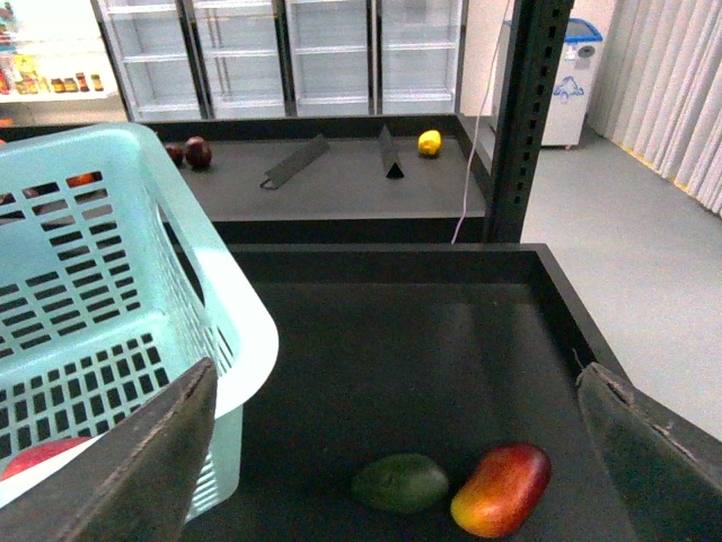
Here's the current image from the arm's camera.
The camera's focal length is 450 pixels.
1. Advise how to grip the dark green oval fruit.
Gently, to avoid bruising it
2. How much farther off is the black post at (x=530, y=113) than the dark green avocado at (x=401, y=482)? Use a full sentence.
Along the optical axis, the black post at (x=530, y=113) is offset behind the dark green avocado at (x=401, y=482) by 22.5 centimeters.
3. Which lies at the greater depth: the dark tray at (x=395, y=328) or the spot at (x=499, y=489)? Use a full sentence.
Comparing the spot at (x=499, y=489) and the dark tray at (x=395, y=328), the more distant object is the dark tray.
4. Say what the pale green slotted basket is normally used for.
Holding and carrying items
5. If I drew a straight line from the point at (x=149, y=359) to the black post at (x=530, y=113), how long would it be? Use a full sentence.
The straight-line distance between the point at (x=149, y=359) and the black post at (x=530, y=113) is 61.6 centimeters.
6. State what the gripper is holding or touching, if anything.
The gripper isn't holding anything.
